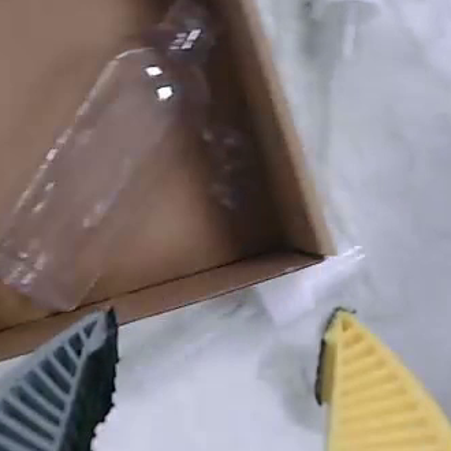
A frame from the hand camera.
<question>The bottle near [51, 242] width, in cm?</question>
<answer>3.4 cm.</answer>
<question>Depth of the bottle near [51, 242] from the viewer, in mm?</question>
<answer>229 mm.</answer>
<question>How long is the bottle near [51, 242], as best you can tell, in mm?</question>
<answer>120 mm.</answer>
